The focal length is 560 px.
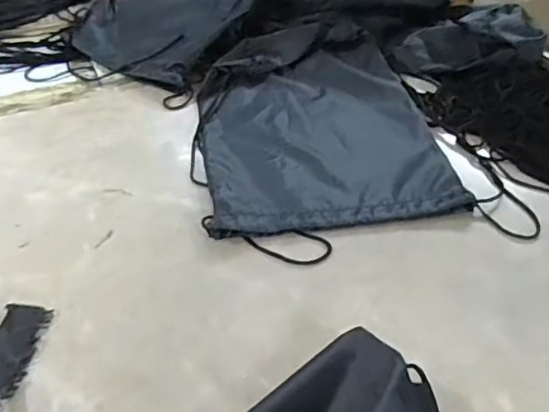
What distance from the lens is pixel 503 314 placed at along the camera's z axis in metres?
0.481

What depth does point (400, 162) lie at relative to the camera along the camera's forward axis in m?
0.644

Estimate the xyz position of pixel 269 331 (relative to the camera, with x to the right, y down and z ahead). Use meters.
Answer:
(-0.003, 0.107, 0.481)

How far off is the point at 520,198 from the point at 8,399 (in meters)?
0.515

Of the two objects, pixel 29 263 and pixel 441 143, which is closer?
pixel 29 263

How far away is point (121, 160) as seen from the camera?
66.5 centimetres

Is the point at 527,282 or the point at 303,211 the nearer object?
the point at 527,282

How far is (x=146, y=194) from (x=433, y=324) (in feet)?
1.081

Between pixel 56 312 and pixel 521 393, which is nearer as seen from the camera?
pixel 521 393

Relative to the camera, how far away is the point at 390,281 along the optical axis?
0.512 meters

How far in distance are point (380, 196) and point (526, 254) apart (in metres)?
0.156

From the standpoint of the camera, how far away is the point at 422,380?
40.5 cm

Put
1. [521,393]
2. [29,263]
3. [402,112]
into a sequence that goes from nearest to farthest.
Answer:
[521,393], [29,263], [402,112]

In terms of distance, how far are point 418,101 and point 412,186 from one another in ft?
0.587

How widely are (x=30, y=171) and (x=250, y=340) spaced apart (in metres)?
0.343

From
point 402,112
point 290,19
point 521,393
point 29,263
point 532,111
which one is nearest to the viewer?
point 521,393

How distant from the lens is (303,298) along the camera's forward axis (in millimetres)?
505

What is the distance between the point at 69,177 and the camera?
64.2 centimetres

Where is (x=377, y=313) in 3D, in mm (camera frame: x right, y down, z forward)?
(90, 93, 486)

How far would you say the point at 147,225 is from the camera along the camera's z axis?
0.579 metres

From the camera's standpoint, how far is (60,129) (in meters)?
0.708

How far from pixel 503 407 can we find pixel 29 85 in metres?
0.730

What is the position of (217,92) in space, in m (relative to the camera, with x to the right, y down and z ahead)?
(-0.077, -0.156, 0.761)
